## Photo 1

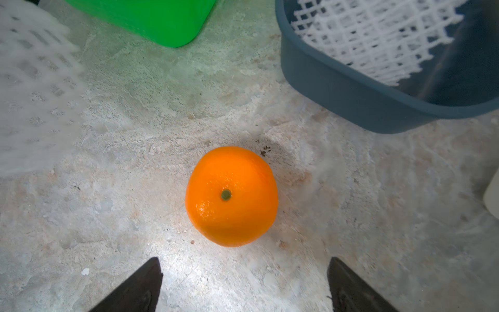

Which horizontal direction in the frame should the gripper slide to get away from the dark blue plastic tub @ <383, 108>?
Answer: left
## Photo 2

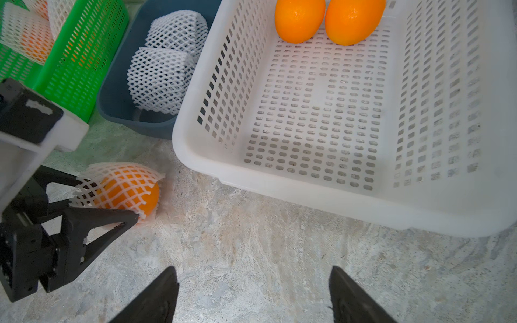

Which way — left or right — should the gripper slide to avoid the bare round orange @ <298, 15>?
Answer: left
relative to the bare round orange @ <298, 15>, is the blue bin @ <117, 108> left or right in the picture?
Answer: left
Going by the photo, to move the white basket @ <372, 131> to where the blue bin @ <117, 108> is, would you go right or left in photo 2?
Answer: left
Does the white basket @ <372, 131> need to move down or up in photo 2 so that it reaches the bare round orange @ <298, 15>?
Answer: up
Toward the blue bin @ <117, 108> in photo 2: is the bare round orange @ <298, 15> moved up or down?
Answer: down
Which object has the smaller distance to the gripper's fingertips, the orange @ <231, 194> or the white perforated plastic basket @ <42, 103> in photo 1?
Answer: orange
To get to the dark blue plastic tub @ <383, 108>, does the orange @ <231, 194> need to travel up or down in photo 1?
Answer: up
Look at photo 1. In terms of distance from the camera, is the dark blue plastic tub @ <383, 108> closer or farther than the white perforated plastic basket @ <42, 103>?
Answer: closer
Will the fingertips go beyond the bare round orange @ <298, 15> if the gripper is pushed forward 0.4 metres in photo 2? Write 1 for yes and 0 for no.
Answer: 1
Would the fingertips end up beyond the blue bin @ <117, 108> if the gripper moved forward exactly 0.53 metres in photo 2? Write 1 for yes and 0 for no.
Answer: 1
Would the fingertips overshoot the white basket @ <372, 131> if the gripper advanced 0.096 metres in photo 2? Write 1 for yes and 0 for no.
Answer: 0
